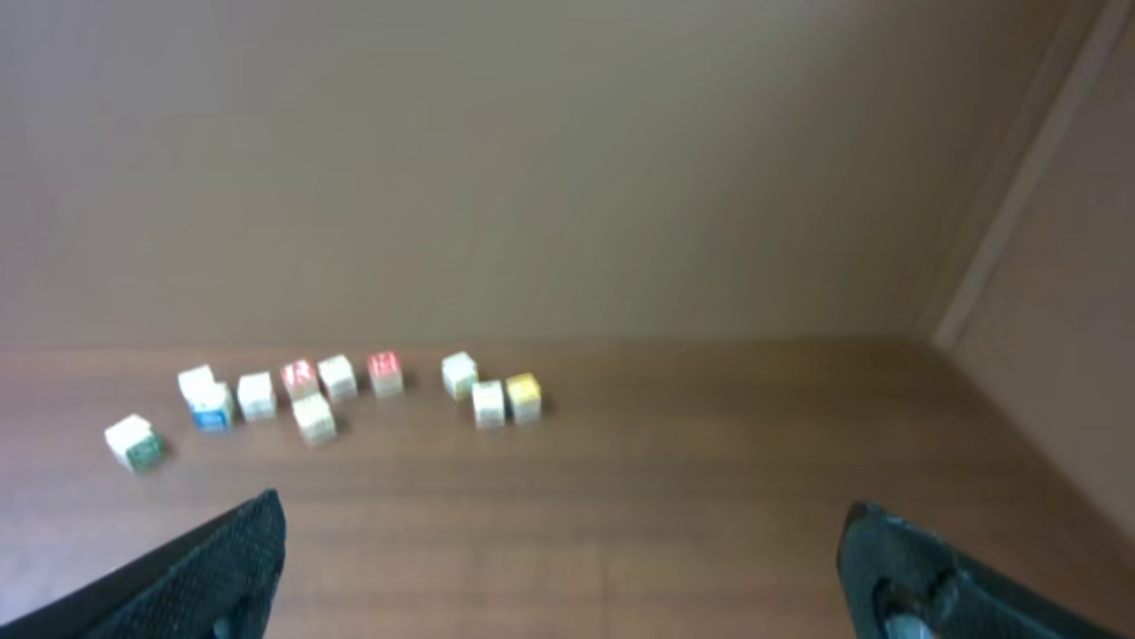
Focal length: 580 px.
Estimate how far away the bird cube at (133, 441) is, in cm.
55.9
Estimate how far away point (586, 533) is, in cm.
50.6
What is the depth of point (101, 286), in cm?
64.8
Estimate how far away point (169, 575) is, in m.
0.068
